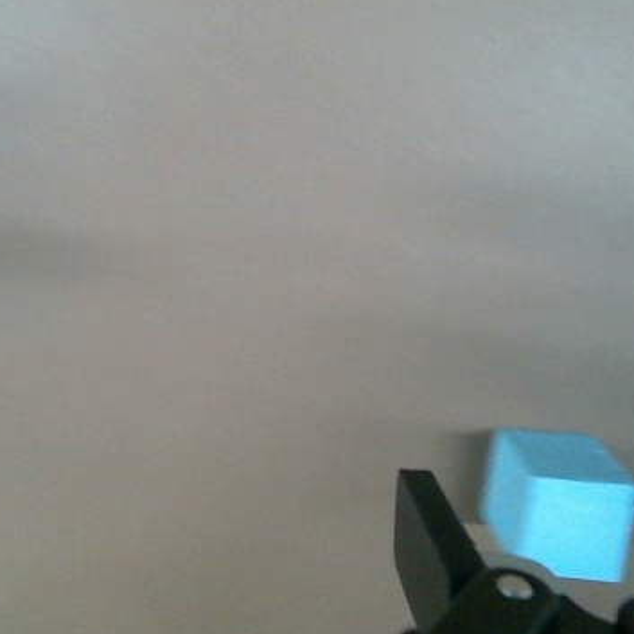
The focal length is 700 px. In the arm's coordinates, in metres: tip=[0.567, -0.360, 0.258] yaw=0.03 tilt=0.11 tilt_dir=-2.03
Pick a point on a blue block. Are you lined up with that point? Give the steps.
Blue block: at (559, 501)
Going straight down, the gripper lands at: (239, 270)
Offset right in the picture ≈ 0.172 m
Offset up in the picture ≈ -0.117 m
Picture right, in the arm's axes = (cos(yaw), sin(yaw)) = (cos(0.03), sin(0.03)) = (1.000, 0.030)
Picture up, in the arm's axes = (-sin(yaw), cos(yaw)) = (-0.030, 1.000)
Move = offset right · picture right + offset up · picture up = 0.172 · (1.000, 0.030) + (-0.117) · (-0.030, 1.000) = (0.176, -0.112) m
Goal = tip + move = (0.567, -0.360) + (0.176, -0.112) = (0.743, -0.472) m
Distance to move = √(0.176² + (-0.112)²) = 0.209 m
Lined up (within 0.02 m)? 0.209 ≥ 0.02, so no
